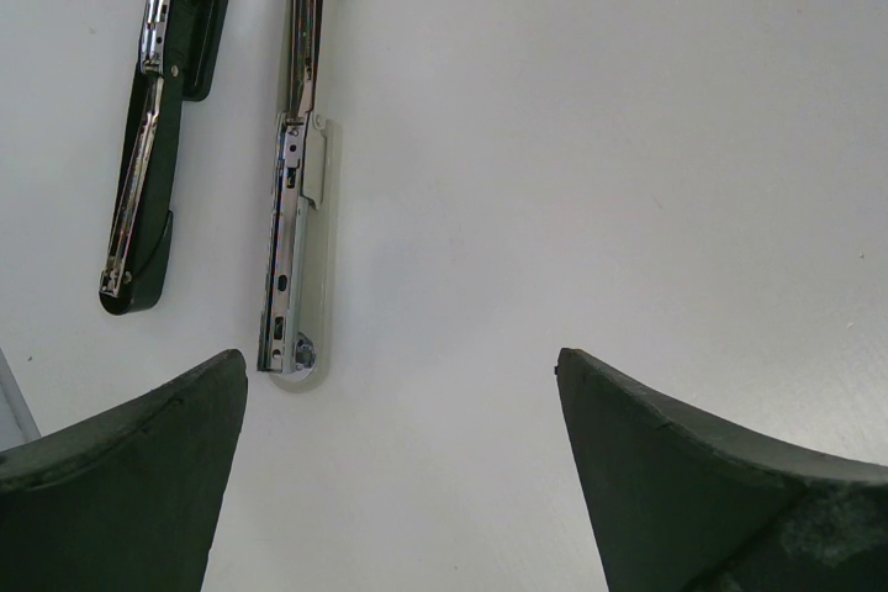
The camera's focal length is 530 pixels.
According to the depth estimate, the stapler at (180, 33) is 30.3 cm from the camera.
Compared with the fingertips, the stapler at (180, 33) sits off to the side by 12.8 cm to the left.
